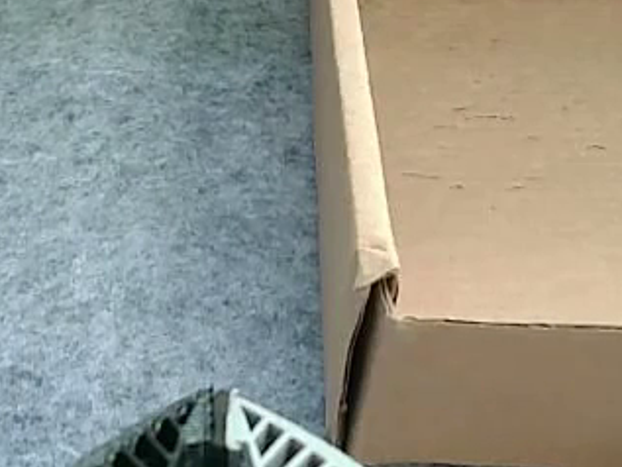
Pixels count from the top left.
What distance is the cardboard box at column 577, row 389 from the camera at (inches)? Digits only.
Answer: 6.3
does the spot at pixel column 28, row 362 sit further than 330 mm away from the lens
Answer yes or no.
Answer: no
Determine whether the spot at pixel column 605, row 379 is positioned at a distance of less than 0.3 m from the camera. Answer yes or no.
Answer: yes
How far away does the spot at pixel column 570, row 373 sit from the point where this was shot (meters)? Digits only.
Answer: 0.156
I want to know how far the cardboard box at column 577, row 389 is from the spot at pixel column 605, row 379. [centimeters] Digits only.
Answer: 0.5
